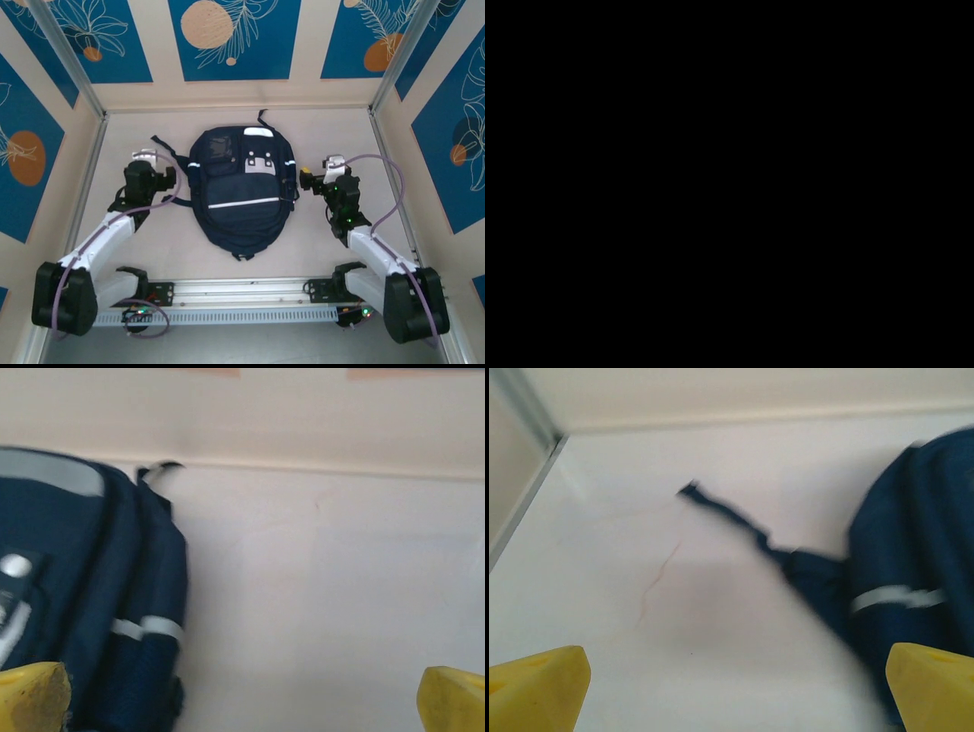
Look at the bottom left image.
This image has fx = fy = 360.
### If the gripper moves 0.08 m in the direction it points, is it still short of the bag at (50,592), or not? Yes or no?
yes

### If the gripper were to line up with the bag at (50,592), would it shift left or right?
left

